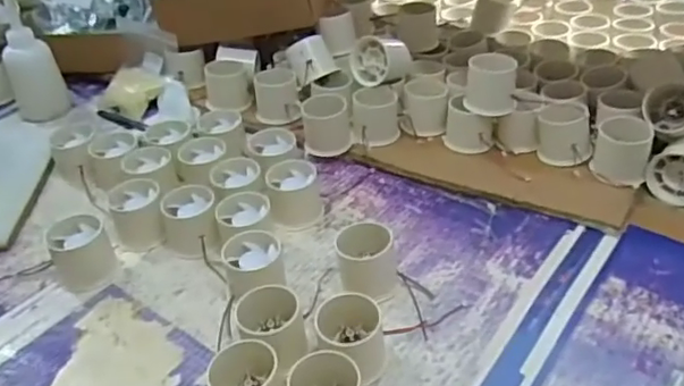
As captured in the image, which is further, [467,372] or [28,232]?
[28,232]

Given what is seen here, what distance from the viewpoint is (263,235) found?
1.893ft

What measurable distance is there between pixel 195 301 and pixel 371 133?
0.28 m

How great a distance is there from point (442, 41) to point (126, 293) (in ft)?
1.68

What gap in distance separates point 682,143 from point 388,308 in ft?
1.12

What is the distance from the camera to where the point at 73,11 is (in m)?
0.90

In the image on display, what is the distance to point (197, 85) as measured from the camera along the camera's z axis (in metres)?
0.83

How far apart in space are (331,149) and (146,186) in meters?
0.21

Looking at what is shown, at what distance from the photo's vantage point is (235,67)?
0.80 m

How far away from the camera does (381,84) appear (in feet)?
2.42

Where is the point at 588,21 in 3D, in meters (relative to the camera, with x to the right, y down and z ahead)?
(0.335, -0.234, 0.844)

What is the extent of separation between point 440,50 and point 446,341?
43.9 centimetres

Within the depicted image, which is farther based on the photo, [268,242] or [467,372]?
[268,242]

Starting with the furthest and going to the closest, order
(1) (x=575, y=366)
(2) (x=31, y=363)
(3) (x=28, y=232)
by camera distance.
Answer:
(3) (x=28, y=232) → (2) (x=31, y=363) → (1) (x=575, y=366)

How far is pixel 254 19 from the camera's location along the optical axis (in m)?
0.79

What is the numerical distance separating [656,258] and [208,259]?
1.357 feet

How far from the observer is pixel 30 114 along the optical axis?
836mm

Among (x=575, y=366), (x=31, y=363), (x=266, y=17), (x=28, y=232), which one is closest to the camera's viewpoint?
(x=575, y=366)

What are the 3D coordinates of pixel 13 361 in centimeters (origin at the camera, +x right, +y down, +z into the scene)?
(-27.4, 14.1, 54.1)

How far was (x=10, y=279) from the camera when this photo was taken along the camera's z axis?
61.2cm

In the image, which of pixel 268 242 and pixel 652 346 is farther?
pixel 268 242

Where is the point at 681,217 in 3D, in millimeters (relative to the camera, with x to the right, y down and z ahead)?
(326, 24, 596)

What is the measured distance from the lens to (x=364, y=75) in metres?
0.74
